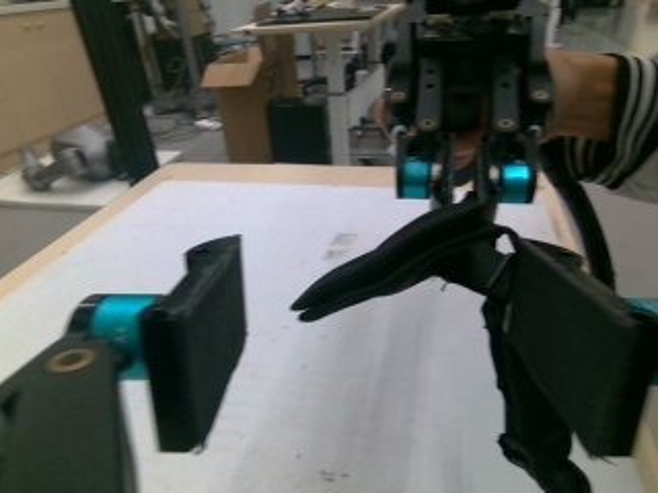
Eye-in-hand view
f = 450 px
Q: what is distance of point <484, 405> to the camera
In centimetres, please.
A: 27.6 cm
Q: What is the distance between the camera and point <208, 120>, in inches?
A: 125.8 in
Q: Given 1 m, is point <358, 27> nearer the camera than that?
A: No
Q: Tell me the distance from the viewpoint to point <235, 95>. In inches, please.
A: 86.1 in
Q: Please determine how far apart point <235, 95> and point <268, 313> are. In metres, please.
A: 2.028 m
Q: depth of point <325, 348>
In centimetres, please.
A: 32.9 cm
